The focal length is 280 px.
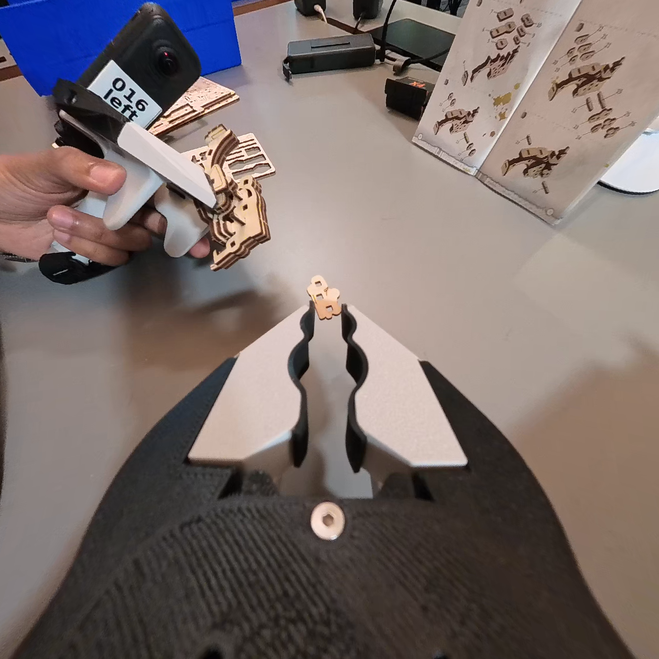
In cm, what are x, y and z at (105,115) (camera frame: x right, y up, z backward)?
(-12.0, 11.5, -14.8)

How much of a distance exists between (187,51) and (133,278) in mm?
179

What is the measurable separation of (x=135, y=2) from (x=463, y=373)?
56.9cm

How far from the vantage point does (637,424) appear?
0.514ft

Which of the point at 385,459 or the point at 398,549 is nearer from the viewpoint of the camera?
the point at 398,549

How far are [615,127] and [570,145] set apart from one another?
0.082ft

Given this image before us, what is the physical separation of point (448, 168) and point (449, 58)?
0.092 meters

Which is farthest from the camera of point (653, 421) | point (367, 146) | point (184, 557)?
point (367, 146)

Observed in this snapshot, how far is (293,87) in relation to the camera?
397 millimetres

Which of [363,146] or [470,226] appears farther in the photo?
[363,146]

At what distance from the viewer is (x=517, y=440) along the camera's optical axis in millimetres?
157

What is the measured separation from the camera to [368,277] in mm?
221

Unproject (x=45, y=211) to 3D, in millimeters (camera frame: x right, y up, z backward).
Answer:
(-196, 81, -191)

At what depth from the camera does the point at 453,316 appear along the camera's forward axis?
0.654 ft

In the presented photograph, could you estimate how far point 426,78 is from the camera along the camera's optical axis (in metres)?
0.385

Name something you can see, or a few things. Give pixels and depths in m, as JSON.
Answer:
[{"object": "grey desk", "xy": [428, 285], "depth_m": 0.214}, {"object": "blue bin", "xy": [106, 31], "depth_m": 0.352}, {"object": "instruction leaflet", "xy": [535, 108], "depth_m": 0.221}]

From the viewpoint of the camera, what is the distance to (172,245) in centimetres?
20.3

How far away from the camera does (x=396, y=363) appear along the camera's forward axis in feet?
0.302
